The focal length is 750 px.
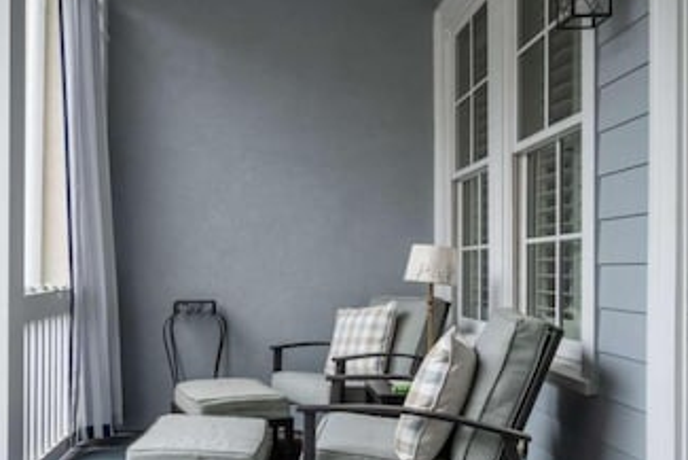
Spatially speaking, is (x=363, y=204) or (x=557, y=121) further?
(x=363, y=204)

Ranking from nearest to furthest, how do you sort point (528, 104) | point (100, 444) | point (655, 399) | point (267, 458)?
point (655, 399)
point (267, 458)
point (528, 104)
point (100, 444)

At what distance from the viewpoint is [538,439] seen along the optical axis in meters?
3.30

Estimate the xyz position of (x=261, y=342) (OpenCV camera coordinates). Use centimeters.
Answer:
(-55, 74, 490)

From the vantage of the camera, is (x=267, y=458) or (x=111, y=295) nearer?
(x=267, y=458)

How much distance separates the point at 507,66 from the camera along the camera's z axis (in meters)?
3.77

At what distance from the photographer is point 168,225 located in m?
4.86

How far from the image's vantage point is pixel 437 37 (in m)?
5.08

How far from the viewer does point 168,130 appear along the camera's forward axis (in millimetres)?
4904

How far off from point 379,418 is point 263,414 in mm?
827

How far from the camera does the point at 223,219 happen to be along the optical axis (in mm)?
4914

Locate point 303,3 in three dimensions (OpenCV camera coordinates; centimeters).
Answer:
(-28, -149, 506)

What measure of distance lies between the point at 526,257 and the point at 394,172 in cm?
161

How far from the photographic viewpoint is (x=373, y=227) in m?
5.03

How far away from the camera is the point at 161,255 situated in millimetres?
4846

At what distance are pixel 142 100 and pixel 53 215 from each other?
103cm

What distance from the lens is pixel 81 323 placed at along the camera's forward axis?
410 centimetres

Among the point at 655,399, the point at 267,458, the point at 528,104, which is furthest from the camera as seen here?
the point at 528,104

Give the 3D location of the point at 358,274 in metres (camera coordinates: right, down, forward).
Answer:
(0.08, 0.29, 5.00)

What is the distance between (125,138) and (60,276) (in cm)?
107

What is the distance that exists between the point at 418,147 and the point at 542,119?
1750mm

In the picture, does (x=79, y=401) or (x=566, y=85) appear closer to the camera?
(x=566, y=85)

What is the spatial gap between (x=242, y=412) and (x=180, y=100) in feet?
7.37
